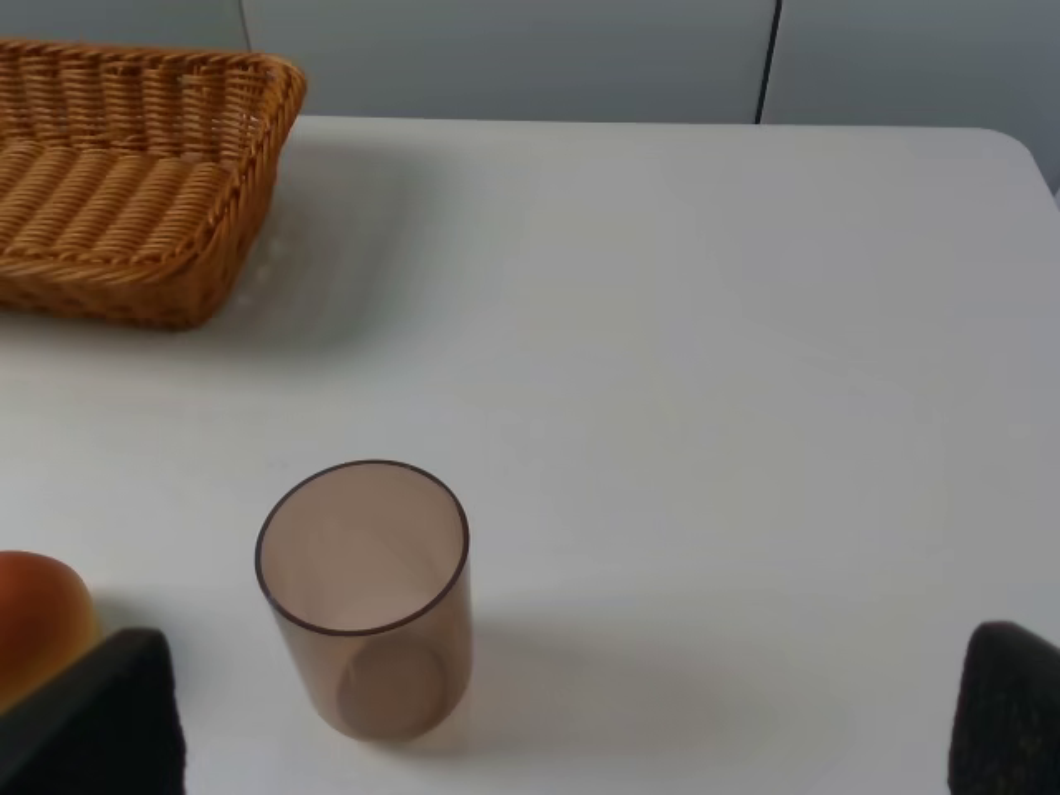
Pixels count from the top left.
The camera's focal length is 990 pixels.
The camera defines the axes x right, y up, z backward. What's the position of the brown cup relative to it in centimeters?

[-6.2, -5.4, -37.7]

